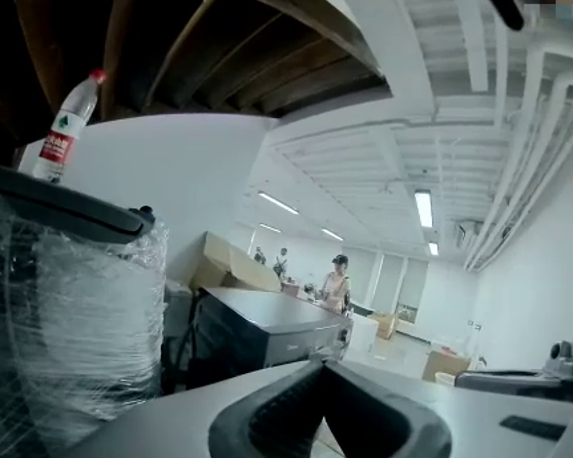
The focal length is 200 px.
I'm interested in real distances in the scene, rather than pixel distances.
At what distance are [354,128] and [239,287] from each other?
5.297 ft

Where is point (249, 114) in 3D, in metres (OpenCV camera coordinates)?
(-0.365, -1.077, 1.833)

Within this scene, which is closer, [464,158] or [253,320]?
[253,320]

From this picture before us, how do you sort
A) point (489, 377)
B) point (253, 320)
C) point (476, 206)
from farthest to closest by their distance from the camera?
point (476, 206)
point (253, 320)
point (489, 377)

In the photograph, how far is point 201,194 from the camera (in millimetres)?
1740

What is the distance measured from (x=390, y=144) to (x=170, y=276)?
2.404 m

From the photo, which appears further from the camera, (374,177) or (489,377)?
(374,177)

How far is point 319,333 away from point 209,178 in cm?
160.7

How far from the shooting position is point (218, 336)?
68.0cm

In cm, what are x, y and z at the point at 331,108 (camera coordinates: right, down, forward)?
(35.2, -104.6, 160.6)

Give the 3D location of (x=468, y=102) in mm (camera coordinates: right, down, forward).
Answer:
(1269, -1015, 1036)

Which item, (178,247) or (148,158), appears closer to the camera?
(148,158)

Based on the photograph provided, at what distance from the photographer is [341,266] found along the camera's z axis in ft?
7.748

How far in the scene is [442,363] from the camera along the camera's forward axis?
1.865 meters

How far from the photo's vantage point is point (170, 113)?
54.48 inches

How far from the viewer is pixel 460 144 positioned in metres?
1.485

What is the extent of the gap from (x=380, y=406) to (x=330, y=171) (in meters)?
3.306

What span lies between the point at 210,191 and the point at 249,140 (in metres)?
0.669

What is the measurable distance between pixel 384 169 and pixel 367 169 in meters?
0.247

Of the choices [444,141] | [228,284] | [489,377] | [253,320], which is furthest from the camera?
[444,141]

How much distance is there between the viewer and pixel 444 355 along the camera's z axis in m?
1.901

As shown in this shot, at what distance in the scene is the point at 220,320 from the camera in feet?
2.270

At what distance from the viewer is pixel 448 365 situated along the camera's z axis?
5.853ft
